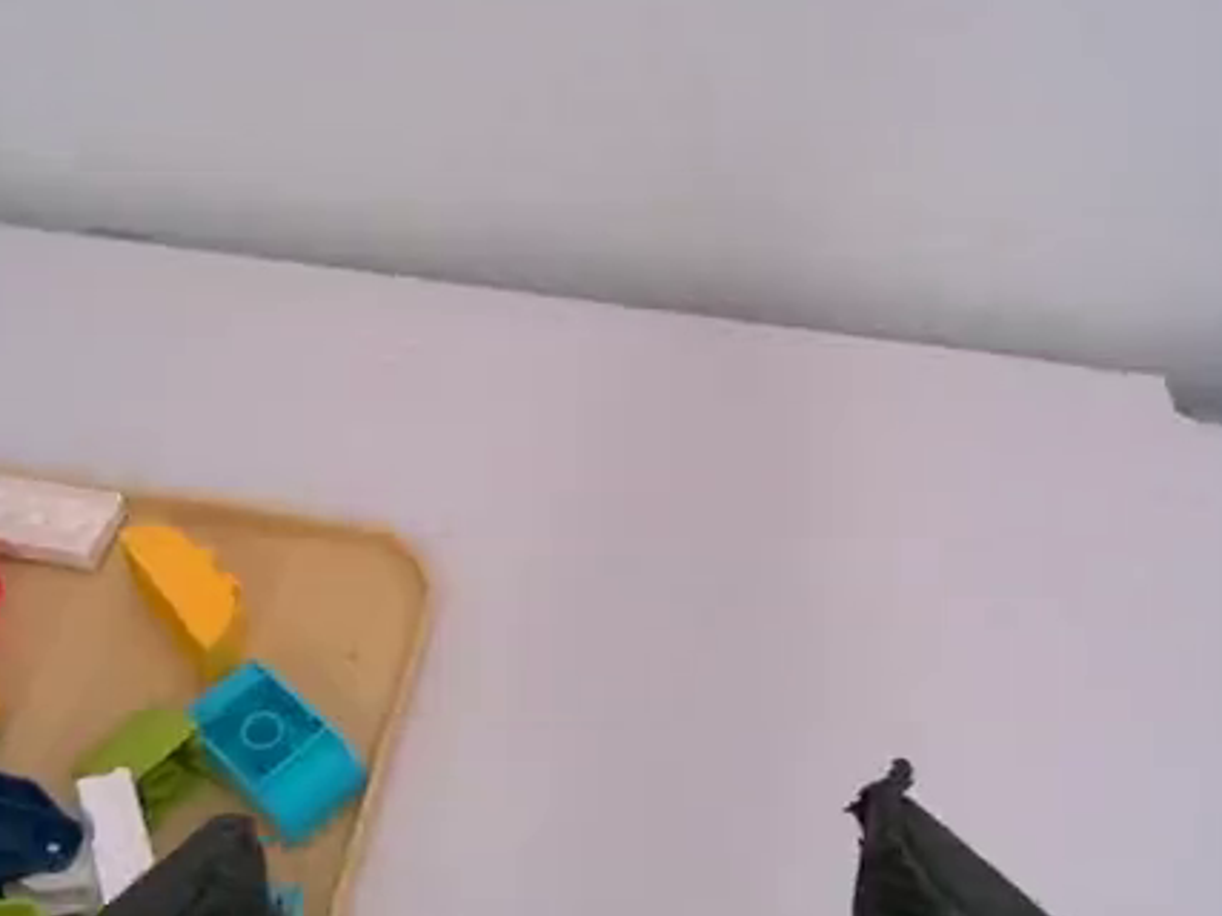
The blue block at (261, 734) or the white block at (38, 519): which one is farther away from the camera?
the white block
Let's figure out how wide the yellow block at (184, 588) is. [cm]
around 2.4 cm
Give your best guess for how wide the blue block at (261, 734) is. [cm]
around 3.4 cm
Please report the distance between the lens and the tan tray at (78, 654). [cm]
around 40.1 cm
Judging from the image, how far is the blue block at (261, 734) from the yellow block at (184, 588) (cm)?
around 6.0 cm
